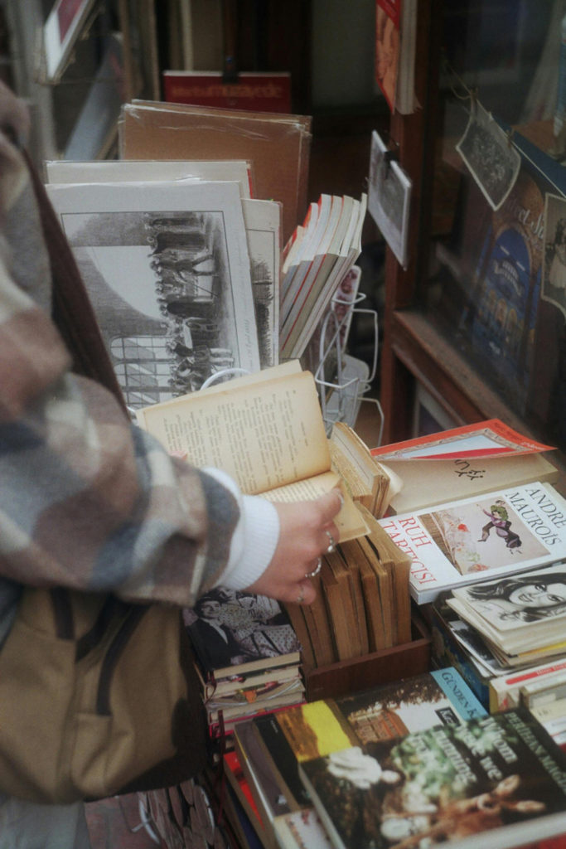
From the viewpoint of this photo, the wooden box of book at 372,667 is 113.3 centimetres away.
